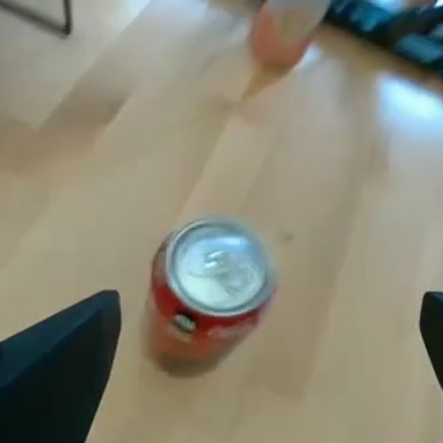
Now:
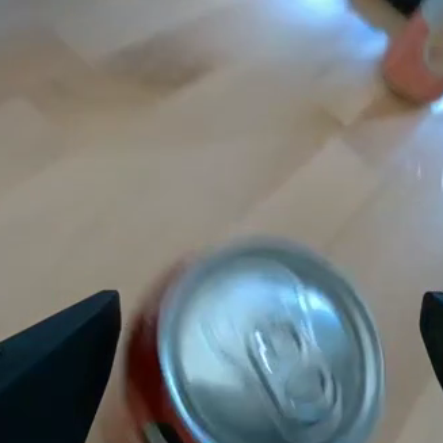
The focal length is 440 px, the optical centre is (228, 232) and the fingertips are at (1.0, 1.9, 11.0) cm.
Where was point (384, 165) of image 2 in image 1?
[274, 125]
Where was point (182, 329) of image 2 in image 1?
[176, 272]
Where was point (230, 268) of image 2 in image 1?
[188, 239]
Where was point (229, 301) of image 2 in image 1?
[192, 253]
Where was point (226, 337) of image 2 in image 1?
[195, 268]
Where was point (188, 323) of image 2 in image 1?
[178, 269]
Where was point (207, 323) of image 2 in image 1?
[186, 266]
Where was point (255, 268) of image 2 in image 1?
[200, 234]
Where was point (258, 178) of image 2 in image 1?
[186, 167]
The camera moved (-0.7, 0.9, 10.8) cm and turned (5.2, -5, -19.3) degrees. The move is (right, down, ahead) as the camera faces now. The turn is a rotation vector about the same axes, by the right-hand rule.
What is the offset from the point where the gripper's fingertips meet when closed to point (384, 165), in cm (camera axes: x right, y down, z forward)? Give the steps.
Same point in image 1: (274, 125)
Lens distortion: small
Corrected for the turn = (274, 125) rotated by (-5.2, 5, 19.3) degrees = (338, 192)
Shift in x = 338 - 384 = -46 px
Pixels from centre = 338 - 228 = 110 px
Depth = (focal length * move right - pixels from centre * move ahead) / shift = (440 * (-0.7) - 110 * 10.8) / (-46) = (-308 - 1188) / (-46) = -1496 / (-46) = 32.5 cm
Right of the camera = (x - centre x) * depth / focal length = (384 - 228) * 32.5 / 440 = 11.5 cm
Down from the camera = (y - centre y) * depth / focal length = (165 - 232) * 32.5 / 440 = -4.9 cm
Offset = (right, down, depth) - fingertips = (11.5, -4.9, 32.5) - (1.0, 1.9, 11.0) = (10.5, -6.8, 21.5) cm
Between the fingers? no
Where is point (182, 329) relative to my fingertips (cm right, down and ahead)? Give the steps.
Same point in image 1: (176, 272)
Lens distortion: small, but the parallax is too slight for a reliable depth
Depth: about 9.8 cm
Right of the camera = (x - centre x) * depth / focal length = (182 - 228) * 9.8 / 440 = -1.0 cm
Down from the camera = (y - centre y) * depth / focal length = (329 - 232) * 9.8 / 440 = 2.2 cm
Offset = (right, down, depth) - fingertips = (-1.0, 2.2, 9.8) - (1.0, 1.9, 11.0) = (-2.0, 0.3, -1.2) cm
Between the fingers? maybe
